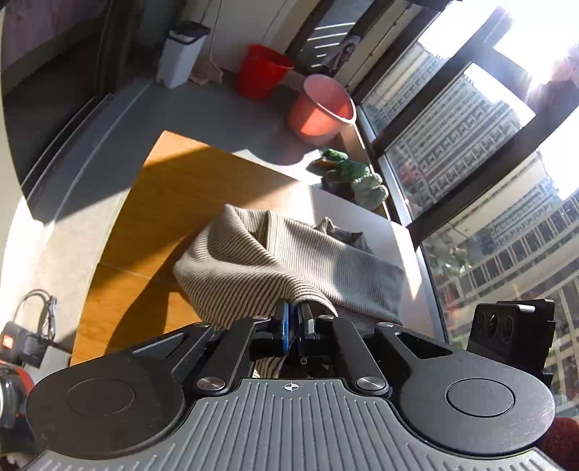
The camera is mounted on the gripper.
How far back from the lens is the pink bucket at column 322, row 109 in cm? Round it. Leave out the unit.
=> 142
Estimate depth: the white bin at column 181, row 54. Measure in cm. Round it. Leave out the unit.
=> 111
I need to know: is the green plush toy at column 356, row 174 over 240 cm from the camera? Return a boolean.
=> False
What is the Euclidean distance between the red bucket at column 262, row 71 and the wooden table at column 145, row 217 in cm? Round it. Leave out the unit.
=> 153
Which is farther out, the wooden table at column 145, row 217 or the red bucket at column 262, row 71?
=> red bucket
